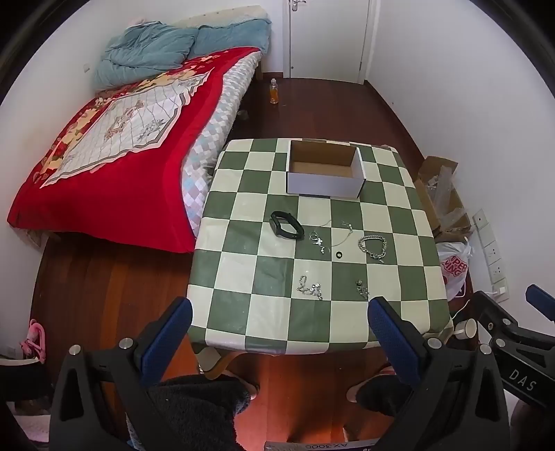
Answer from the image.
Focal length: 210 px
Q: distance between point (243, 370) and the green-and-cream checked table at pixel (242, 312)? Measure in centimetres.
47.2
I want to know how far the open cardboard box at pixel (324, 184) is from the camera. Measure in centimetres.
46.0
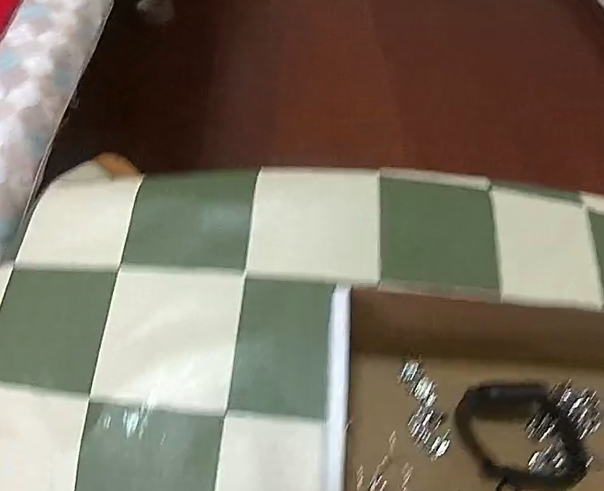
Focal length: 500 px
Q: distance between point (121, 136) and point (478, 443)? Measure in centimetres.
89.2
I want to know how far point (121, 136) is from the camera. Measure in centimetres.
92.8
